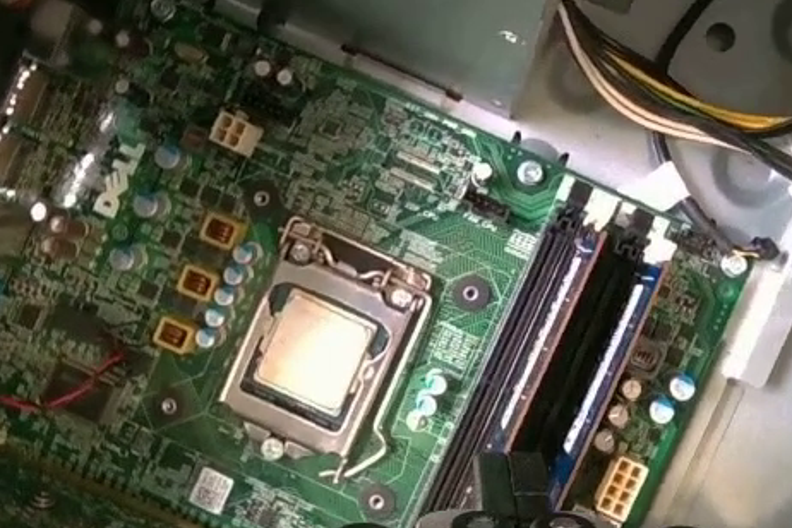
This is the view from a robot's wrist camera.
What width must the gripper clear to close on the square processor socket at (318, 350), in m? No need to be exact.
0.05 meters
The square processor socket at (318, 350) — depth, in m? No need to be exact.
0.22 meters
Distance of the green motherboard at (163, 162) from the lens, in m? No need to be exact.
0.21 meters
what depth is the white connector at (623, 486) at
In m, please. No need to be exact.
0.21 meters
